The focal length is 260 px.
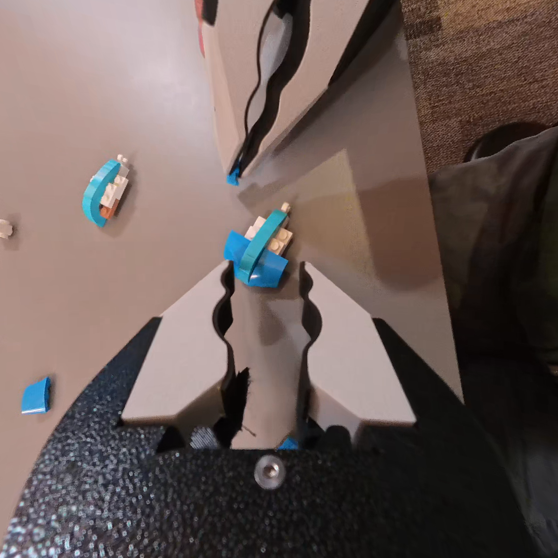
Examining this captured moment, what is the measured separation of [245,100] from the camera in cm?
12.6

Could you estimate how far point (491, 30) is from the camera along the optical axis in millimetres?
859

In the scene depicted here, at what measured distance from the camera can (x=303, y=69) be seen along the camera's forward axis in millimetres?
126

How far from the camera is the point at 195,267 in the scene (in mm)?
172

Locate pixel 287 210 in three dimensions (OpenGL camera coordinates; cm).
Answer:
(0.4, 4.0, -15.9)

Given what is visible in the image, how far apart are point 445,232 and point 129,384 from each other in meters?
0.285

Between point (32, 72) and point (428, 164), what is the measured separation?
0.920m

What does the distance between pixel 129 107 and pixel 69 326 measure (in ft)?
0.572

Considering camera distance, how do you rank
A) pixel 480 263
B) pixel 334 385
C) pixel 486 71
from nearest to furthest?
pixel 334 385
pixel 480 263
pixel 486 71

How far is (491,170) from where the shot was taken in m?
0.263

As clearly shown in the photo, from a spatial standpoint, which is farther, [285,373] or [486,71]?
[486,71]

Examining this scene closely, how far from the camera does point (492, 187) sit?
0.827 feet

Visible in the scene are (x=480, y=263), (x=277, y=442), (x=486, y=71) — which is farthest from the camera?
(x=486, y=71)

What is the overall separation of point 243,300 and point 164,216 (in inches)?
3.34

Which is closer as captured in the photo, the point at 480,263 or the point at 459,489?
the point at 459,489

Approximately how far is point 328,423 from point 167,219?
16.6 centimetres

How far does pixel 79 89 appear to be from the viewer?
0.218m

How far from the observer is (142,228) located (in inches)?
7.30

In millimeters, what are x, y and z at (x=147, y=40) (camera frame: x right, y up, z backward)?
(-104, 187, -209)

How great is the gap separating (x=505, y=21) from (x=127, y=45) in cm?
117.7

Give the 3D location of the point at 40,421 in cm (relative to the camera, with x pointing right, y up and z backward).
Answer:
(-17.5, -10.5, -17.9)

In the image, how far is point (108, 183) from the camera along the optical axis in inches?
7.20

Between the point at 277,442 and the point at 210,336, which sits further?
the point at 277,442
